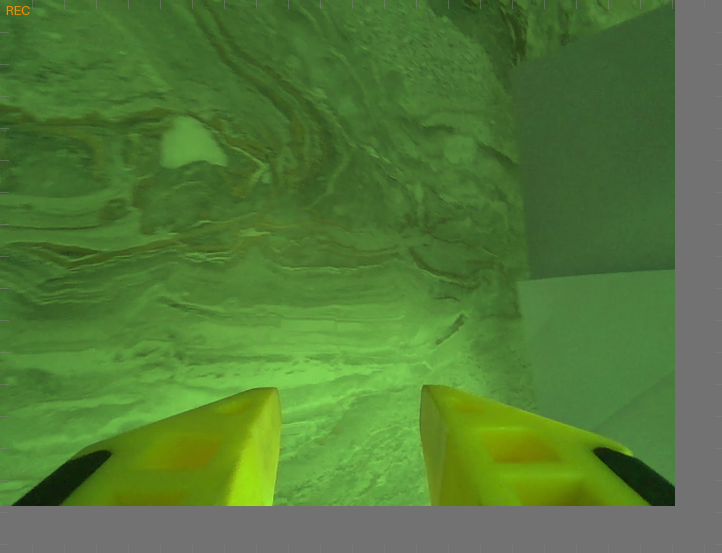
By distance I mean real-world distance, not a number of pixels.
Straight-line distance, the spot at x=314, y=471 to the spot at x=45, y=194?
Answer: About 14.2 cm apart.
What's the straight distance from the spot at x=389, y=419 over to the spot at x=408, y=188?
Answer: 10.8 cm or so.
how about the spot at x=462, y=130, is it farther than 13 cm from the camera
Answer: Yes
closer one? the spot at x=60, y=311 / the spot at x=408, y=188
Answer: It looks like the spot at x=60, y=311 is nearer.
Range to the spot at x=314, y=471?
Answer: I'd say 17.2 cm.
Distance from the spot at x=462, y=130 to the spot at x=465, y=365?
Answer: Around 12.3 cm.
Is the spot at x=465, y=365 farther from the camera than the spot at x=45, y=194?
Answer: Yes
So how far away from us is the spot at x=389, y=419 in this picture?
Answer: Depth: 19.2 cm.
